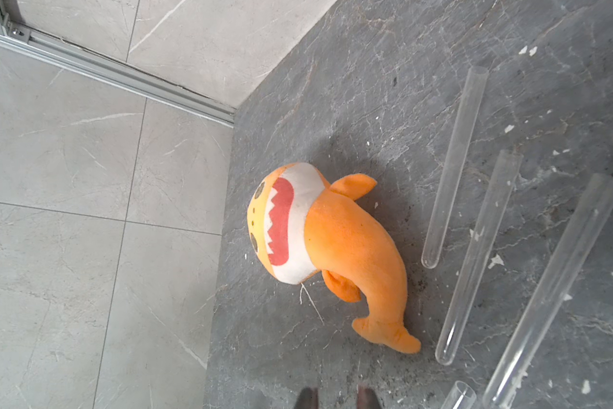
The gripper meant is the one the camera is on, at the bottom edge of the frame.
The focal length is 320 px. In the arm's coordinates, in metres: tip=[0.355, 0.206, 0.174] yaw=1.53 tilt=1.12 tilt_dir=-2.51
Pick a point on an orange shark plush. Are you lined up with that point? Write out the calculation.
Orange shark plush: at (311, 232)
Where the gripper would land if it went straight down: (557, 370)
Gap right in the image ≈ -0.153 m
Gap up in the image ≈ 0.098 m
Image right, in the arm's axes = (cos(yaw), sin(yaw)) = (cos(1.53), sin(1.53)) = (0.041, 0.999)
Image up, in the arm's axes = (-sin(yaw), cos(yaw)) = (-0.999, 0.041)
Move = gap right · image right + gap up · image up = -0.153 · (0.041, 0.999) + 0.098 · (-0.999, 0.041) = (-0.104, -0.149) m
Goal = tip + move = (0.355, 0.206) + (-0.104, -0.149) = (0.251, 0.057) m
Length of the move = √((-0.104)² + (-0.149)²) = 0.182 m
Lined up (within 0.02 m)? 0.182 ≥ 0.02, so no
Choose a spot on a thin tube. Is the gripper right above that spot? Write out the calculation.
Thin tube: at (508, 161)
Where the gripper would land if it went straight down: (557, 370)
Gap right in the image ≈ -0.005 m
Gap up in the image ≈ 0.126 m
Image right, in the arm's axes = (cos(yaw), sin(yaw)) = (cos(1.53), sin(1.53)) = (0.041, 0.999)
Image up, in the arm's axes = (-sin(yaw), cos(yaw)) = (-0.999, 0.041)
Move = gap right · image right + gap up · image up = -0.005 · (0.041, 0.999) + 0.126 · (-0.999, 0.041) = (-0.126, 0.000) m
Goal = tip + move = (0.355, 0.206) + (-0.126, 0.000) = (0.229, 0.206) m
Length of the move = √((-0.126)² + 0.000²) = 0.126 m
Lined up (within 0.02 m)? 0.126 ≥ 0.02, so no
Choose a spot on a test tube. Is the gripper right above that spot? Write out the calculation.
Test tube: at (604, 189)
Where the gripper would land if it went straight down: (557, 370)
Gap right in the image ≈ 0.043 m
Gap up in the image ≈ 0.090 m
Image right, in the arm's axes = (cos(yaw), sin(yaw)) = (cos(1.53), sin(1.53)) = (0.041, 0.999)
Image up, in the arm's axes = (-sin(yaw), cos(yaw)) = (-0.999, 0.041)
Move = gap right · image right + gap up · image up = 0.043 · (0.041, 0.999) + 0.090 · (-0.999, 0.041) = (-0.088, 0.047) m
Goal = tip + move = (0.355, 0.206) + (-0.088, 0.047) = (0.267, 0.253) m
Length of the move = √((-0.088)² + 0.047²) = 0.100 m
Lined up (within 0.02 m)? 0.100 ≥ 0.02, so no
